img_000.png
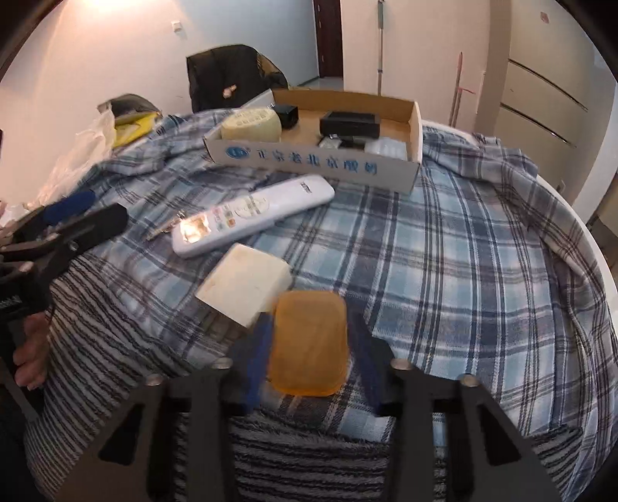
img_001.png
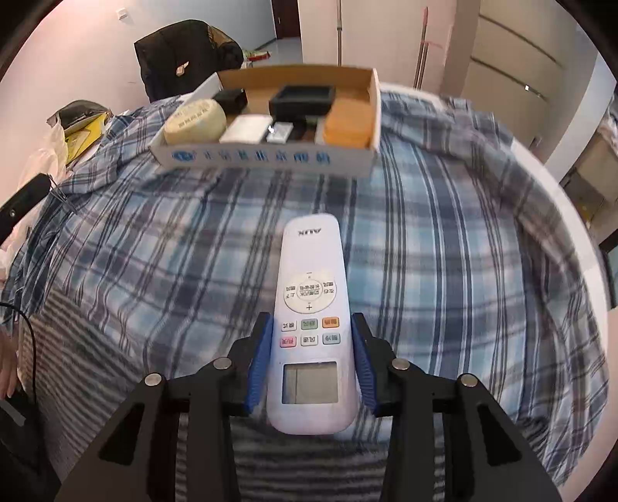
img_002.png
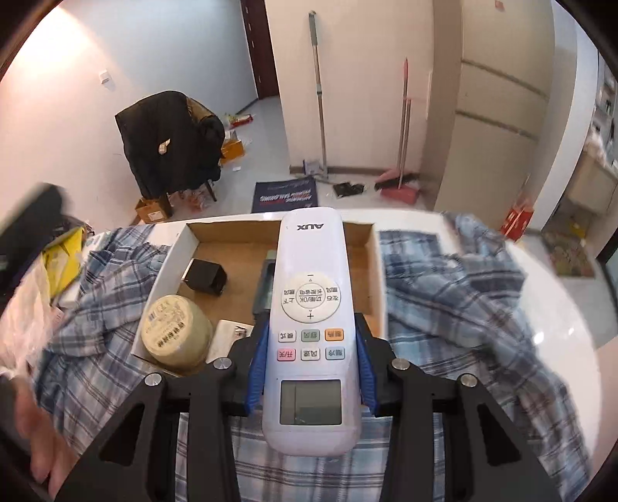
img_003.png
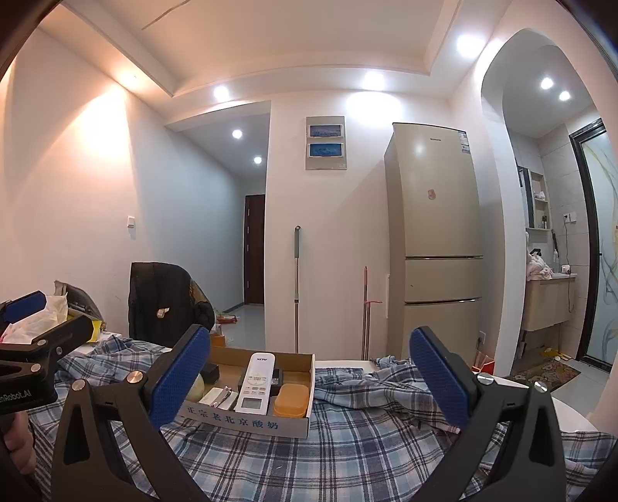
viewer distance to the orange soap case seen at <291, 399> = 27 centimetres
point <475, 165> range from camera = 141 centimetres
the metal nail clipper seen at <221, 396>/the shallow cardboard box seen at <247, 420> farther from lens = the metal nail clipper
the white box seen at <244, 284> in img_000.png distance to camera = 14 centimetres
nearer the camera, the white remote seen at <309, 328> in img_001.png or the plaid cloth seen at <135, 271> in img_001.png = the white remote
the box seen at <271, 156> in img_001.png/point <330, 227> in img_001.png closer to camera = point <330, 227> in img_001.png
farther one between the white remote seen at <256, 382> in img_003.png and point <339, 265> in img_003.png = point <339, 265> in img_003.png
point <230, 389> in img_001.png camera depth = 7 centimetres
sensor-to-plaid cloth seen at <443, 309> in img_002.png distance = 20 centimetres
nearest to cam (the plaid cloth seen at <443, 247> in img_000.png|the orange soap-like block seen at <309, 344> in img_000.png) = the orange soap-like block
